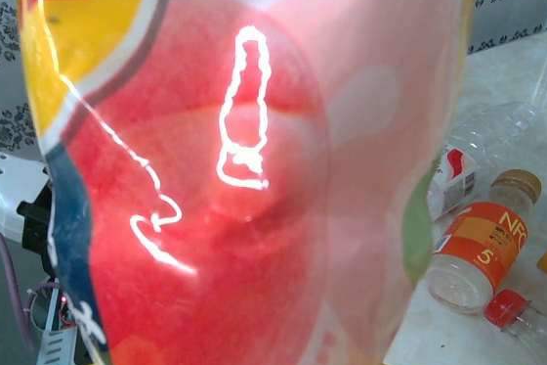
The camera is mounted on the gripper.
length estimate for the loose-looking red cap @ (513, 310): 0.03 meters.
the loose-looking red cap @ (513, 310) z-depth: 0.29 meters.
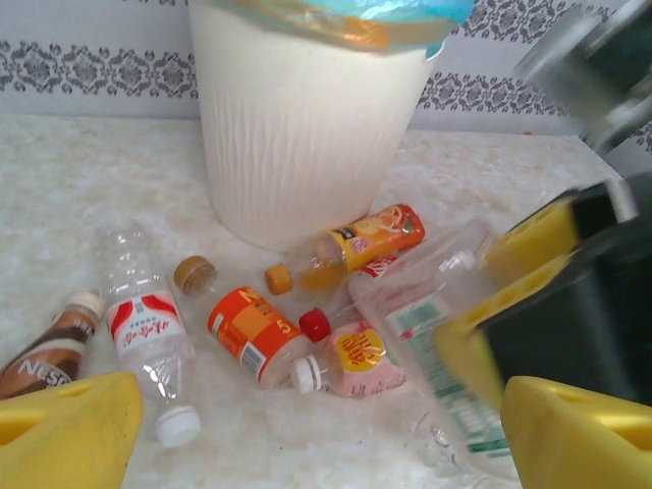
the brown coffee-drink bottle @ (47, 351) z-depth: 0.31 meters.
